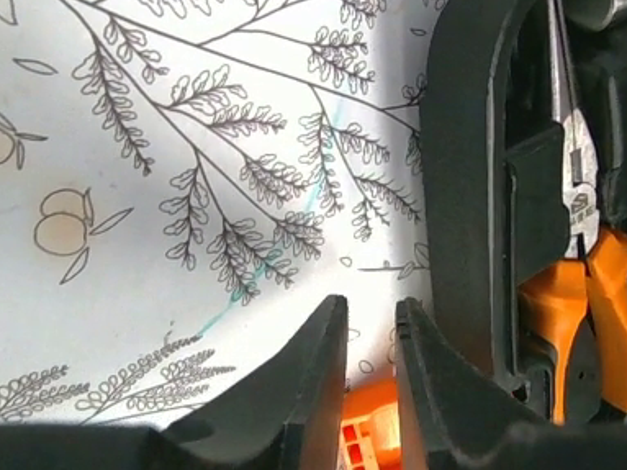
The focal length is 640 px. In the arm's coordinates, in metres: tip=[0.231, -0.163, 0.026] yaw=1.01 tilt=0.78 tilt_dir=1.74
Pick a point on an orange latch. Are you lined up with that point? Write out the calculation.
Orange latch: pixel (370, 438)
Going straight down, the gripper lands at: (327, 280)
Offset right in the picture ~ 0.006 m
Offset up in the picture ~ -0.048 m
Picture right, in the arm's axes = (cos(yaw), sin(yaw)) = (cos(1.01), sin(1.01)) = (0.532, 0.847)
Picture up, in the arm's axes = (-sin(yaw), cos(yaw)) = (-0.847, 0.532)
Move = offset right * picture right + offset up * picture up = 0.006 * (0.532, 0.847) + (-0.048) * (-0.847, 0.532) = (0.044, -0.020) m
New position = tip + move = (0.231, -0.163) + (0.044, -0.020) = (0.275, -0.183) m
Length of the move = sqrt(0.044**2 + (-0.020)**2) = 0.048 m
Lined up (within 0.02 m)? 0.048 >= 0.02, so no
